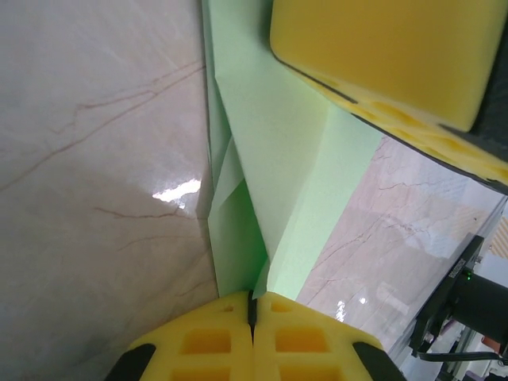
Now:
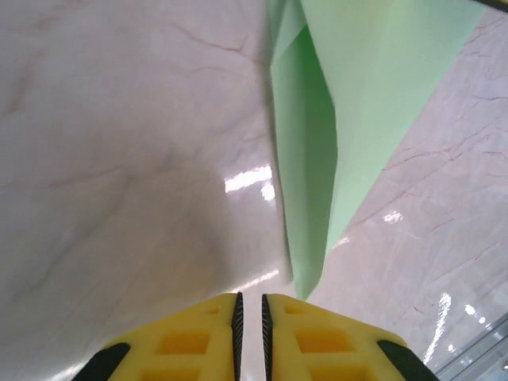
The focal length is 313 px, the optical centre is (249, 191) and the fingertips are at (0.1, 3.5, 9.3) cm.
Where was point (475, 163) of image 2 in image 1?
[380, 237]
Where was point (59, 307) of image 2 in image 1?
out of view
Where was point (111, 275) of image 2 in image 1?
out of view
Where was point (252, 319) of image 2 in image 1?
out of view
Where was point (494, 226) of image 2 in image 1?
[393, 278]
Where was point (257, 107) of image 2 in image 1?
[195, 258]
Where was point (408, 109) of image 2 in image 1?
[333, 216]
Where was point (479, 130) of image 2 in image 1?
[383, 212]
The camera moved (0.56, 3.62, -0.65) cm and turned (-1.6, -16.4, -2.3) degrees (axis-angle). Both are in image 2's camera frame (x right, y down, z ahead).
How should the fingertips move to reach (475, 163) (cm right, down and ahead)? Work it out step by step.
Match in image 1: (380, 237)
Lens distortion: small
Without the rotation = (380, 237) rotated by (1.6, 16.4, 2.3) degrees = (500, 244)
Shift in y = 244 - 163 = 81 px
Pixels from centre = 244 - 191 = 53 px
Depth = (focal length * move down - pixels from centre * move ahead) / shift = (313 * 3.62 - 53 * (-0.65)) / 81 = (1133.06 - (-34.45)) / 81 = 1167.51 / 81 = 14.4 cm
Right of the camera: about 10.6 cm
Down from the camera: about -1.3 cm
From the fingertips = (right, down, depth) - fingertips = (10.6, -1.3, 14.4) - (0.1, 3.5, 9.3) = (10.5, -4.8, 5.1) cm
Would the fingertips close on that exact spot? no
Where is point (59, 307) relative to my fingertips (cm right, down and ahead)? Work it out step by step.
Match in image 1: out of view, so can't triangulate
Depth: about 7.7 cm
Right of the camera = (x - centre x) * depth / focal length = (59 - 249) * 7.7 / 313 = -4.7 cm
Down from the camera = (y - centre y) * depth / focal length = (307 - 191) * 7.7 / 313 = 2.9 cm
From the fingertips = (right, down, depth) - fingertips = (-4.7, 2.9, 7.7) - (0.1, 3.5, 9.3) = (-4.8, -0.6, -1.6) cm
Would the fingertips close on that exact spot? maybe
